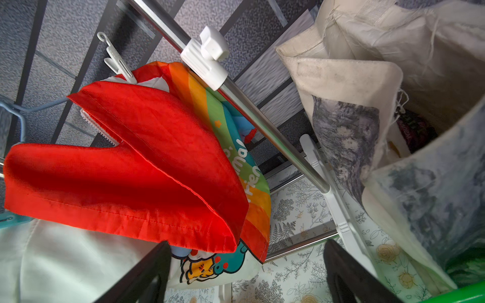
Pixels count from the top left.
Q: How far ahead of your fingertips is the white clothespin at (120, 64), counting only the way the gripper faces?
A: 23.1 cm
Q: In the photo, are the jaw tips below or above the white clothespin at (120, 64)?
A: below
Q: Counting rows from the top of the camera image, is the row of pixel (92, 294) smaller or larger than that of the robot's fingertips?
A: larger
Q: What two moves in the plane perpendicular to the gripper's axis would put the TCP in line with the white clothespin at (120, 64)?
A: 19.8 cm to the left; 8.5 cm up
